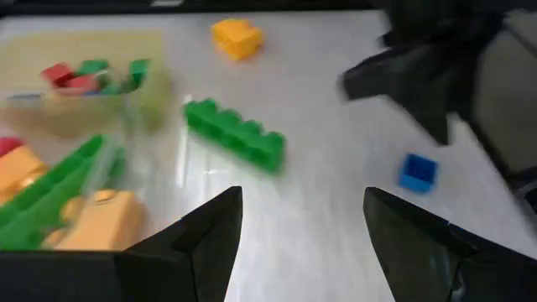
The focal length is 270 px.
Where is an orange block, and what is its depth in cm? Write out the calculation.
Location: (237, 38)
Edges: (214, 43), (262, 35)
Apparent size = √((262 - 214)² + (43 - 35)²) = 49 px
Physical size ≈ 7.9 cm
Distance = focal length × physical size / apparent size = 270 × 7.9 / 49 = 43.5 cm
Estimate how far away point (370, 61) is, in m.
0.18
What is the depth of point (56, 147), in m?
0.32
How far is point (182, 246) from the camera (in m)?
0.06
